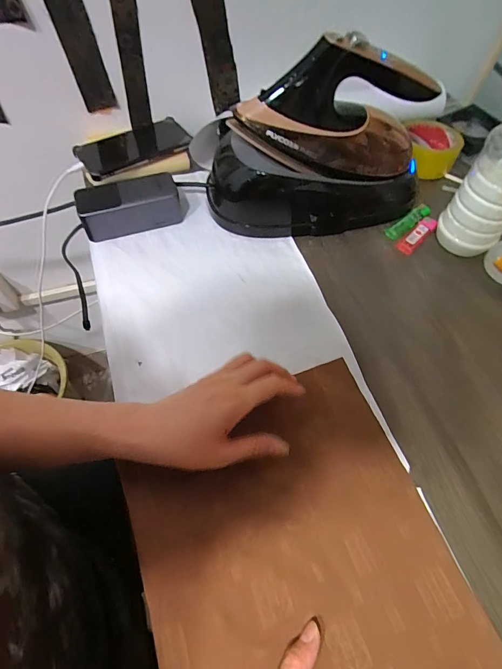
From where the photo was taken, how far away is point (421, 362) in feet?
1.417

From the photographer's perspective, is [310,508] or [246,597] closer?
[246,597]

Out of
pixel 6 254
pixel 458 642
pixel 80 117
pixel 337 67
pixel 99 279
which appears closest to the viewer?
pixel 458 642

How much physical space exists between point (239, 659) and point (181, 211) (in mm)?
484

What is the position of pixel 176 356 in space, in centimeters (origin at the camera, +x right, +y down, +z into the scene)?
(-8.4, 2.5, 42.0)

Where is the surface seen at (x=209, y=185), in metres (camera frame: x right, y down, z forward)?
(-0.058, -0.209, 0.521)

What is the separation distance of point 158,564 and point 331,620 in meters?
0.148

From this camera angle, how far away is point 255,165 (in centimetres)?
45.4

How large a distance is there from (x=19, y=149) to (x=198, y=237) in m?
0.307

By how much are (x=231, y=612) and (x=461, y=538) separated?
217 millimetres

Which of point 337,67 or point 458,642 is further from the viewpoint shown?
point 337,67

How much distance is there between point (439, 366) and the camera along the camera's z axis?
1.408 ft

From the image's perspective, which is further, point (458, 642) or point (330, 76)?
point (330, 76)

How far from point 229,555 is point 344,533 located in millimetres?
102

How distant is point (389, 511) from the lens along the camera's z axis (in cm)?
34.0

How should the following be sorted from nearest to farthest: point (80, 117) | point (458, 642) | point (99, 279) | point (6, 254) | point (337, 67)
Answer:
point (458, 642), point (337, 67), point (99, 279), point (80, 117), point (6, 254)

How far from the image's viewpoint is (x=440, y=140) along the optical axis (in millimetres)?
602

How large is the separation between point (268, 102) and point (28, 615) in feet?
1.670

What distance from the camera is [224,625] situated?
0.296 m

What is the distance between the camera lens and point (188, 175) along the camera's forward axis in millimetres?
572

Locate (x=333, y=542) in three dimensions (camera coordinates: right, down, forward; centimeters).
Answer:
(7.2, 18.1, 32.3)

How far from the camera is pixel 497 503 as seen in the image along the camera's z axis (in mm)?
359

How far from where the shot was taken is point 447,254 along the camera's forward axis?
513mm
